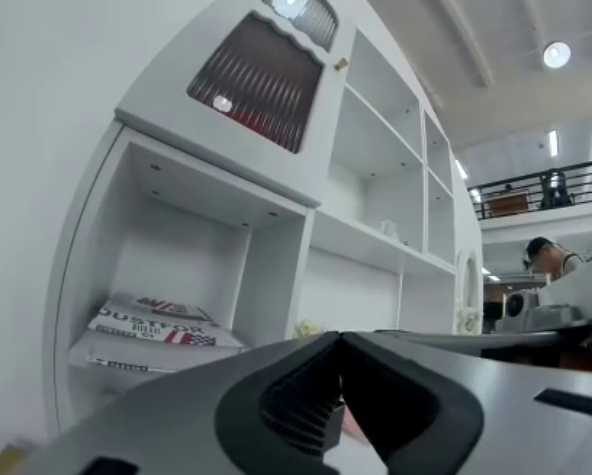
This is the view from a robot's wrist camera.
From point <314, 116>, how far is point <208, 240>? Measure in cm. 33.6 cm
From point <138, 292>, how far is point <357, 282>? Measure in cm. 61.6 cm
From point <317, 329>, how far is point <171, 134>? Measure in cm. 56.6 cm
